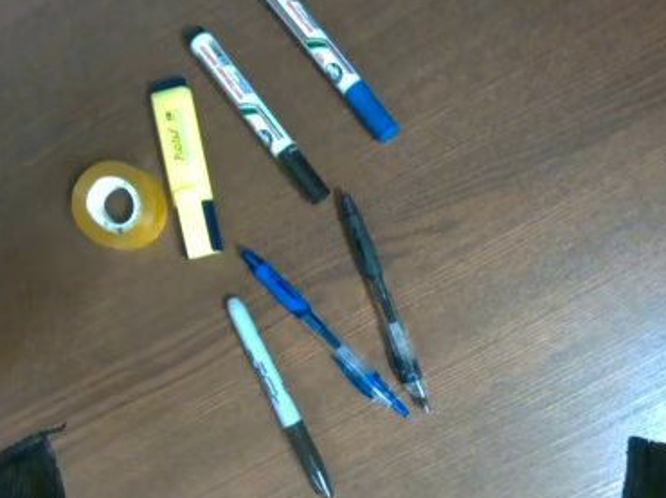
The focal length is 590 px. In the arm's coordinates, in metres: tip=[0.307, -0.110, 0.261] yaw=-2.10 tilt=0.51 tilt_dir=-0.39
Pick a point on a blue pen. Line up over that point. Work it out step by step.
Blue pen: pixel (364, 376)
Spot straight below the gripper: (386, 345)
Offset right in the picture ≈ -0.014 m
Offset up in the picture ≈ -0.018 m
Picture right, in the arm's axes = (cos(yaw), sin(yaw)) = (cos(-2.10), sin(-2.10)) = (-0.505, -0.863)
Picture up, in the arm's axes = (-sin(yaw), cos(yaw)) = (0.863, -0.505)
Move = offset right × picture right + offset up × picture up = -0.014 × (-0.505, -0.863) + (-0.018) × (0.863, -0.505) = (-0.008, 0.021) m
Target = tip + move = (0.307, -0.110) + (-0.008, 0.021) = (0.299, -0.089) m
Distance to move = √((-0.008)² + 0.021²) = 0.022 m
Lined up to begin with (within 0.02 m)? 0.022 ≥ 0.02, so no
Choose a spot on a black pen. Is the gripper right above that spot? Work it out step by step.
Black pen: pixel (404, 365)
Spot straight below the gripper: (386, 345)
Offset right in the picture ≈ 0.011 m
Offset up in the picture ≈ -0.012 m
Picture right, in the arm's axes = (cos(yaw), sin(yaw)) = (cos(-2.10), sin(-2.10)) = (-0.505, -0.863)
Picture up, in the arm's axes = (-sin(yaw), cos(yaw)) = (0.863, -0.505)
Move = offset right × picture right + offset up × picture up = 0.011 × (-0.505, -0.863) + (-0.012) × (0.863, -0.505) = (-0.016, -0.003) m
Target = tip + move = (0.307, -0.110) + (-0.016, -0.003) = (0.291, -0.113) m
Distance to move = √((-0.016)² + (-0.003)²) = 0.016 m
Lined up (within 0.02 m)? 0.016 < 0.02, so yes
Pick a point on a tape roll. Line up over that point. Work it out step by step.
Tape roll: pixel (112, 177)
Spot straight below the gripper: (386, 345)
Offset right in the picture ≈ -0.172 m
Offset up in the picture ≈ 0.104 m
Picture right, in the arm's axes = (cos(yaw), sin(yaw)) = (cos(-2.10), sin(-2.10)) = (-0.505, -0.863)
Picture up, in the arm's axes = (-sin(yaw), cos(yaw)) = (0.863, -0.505)
Move = offset right × picture right + offset up × picture up = -0.172 × (-0.505, -0.863) + 0.104 × (0.863, -0.505) = (0.177, 0.096) m
Target = tip + move = (0.307, -0.110) + (0.177, 0.096) = (0.484, -0.014) m
Distance to move = √(0.177² + 0.096²) = 0.201 m
Lined up to begin with (within 0.02 m)? 0.201 ≥ 0.02, so no
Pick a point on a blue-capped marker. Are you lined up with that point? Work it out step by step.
Blue-capped marker: pixel (285, 4)
Spot straight below the gripper: (386, 345)
Offset right in the picture ≈ -0.063 m
Offset up in the picture ≈ 0.215 m
Picture right, in the arm's axes = (cos(yaw), sin(yaw)) = (cos(-2.10), sin(-2.10)) = (-0.505, -0.863)
Picture up, in the arm's axes = (-sin(yaw), cos(yaw)) = (0.863, -0.505)
Move = offset right × picture right + offset up × picture up = -0.063 × (-0.505, -0.863) + 0.215 × (0.863, -0.505) = (0.217, -0.054) m
Target = tip + move = (0.307, -0.110) + (0.217, -0.054) = (0.524, -0.164) m
Distance to move = √(0.217² + (-0.054)²) = 0.224 m
Lined up (within 0.02 m)? 0.224 ≥ 0.02, so no
